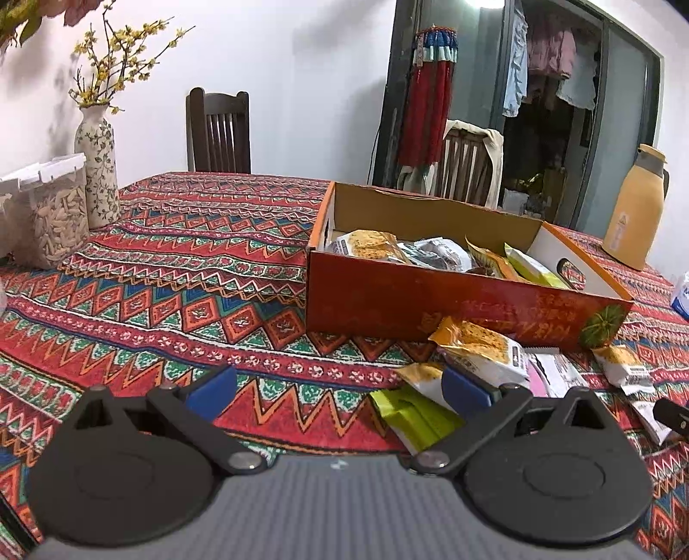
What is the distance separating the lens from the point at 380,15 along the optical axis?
1.388 m

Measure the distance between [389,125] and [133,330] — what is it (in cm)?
177.0

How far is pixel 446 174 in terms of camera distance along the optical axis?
1.557 meters

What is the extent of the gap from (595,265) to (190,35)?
1.012 metres

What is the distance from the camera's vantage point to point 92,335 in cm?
20.5

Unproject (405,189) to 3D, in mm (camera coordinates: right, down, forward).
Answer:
(346, -518, 1624)

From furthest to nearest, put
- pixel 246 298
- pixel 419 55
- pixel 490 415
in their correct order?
pixel 419 55
pixel 246 298
pixel 490 415

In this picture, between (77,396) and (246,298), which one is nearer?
(77,396)

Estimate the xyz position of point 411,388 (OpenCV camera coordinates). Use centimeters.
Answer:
(4.4, 6.3, 19.2)

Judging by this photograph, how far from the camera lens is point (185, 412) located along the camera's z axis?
7.6 cm

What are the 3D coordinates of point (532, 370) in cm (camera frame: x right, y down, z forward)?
(14.4, 6.2, 20.5)

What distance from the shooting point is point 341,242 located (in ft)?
0.968

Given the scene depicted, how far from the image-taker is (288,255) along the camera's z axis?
0.362m

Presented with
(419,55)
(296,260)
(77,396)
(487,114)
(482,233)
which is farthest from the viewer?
(487,114)

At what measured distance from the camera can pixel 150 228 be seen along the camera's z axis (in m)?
0.394

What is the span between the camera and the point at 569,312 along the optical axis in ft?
0.746

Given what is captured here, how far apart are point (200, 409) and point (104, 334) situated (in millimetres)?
181

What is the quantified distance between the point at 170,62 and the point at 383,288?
0.796 meters

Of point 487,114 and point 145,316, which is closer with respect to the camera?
point 145,316

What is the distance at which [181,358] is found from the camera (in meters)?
0.206

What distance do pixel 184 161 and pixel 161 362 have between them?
0.789 meters

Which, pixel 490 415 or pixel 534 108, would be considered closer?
pixel 490 415

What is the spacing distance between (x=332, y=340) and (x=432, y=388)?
3.81 inches
